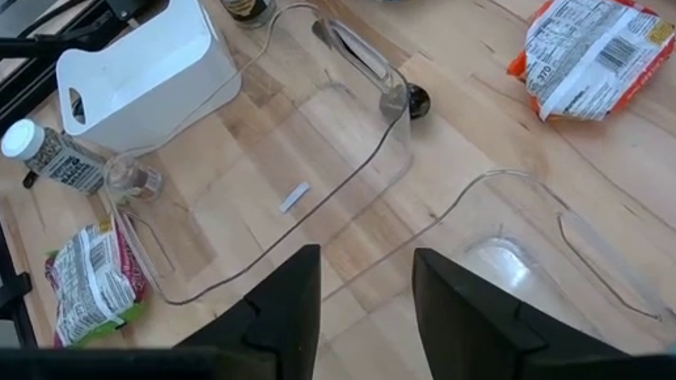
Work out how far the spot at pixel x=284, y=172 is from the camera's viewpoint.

Maybe 45.4 cm.

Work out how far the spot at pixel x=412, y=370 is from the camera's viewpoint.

Maybe 34.9 cm.

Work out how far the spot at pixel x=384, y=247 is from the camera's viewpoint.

Maybe 39.3 cm.

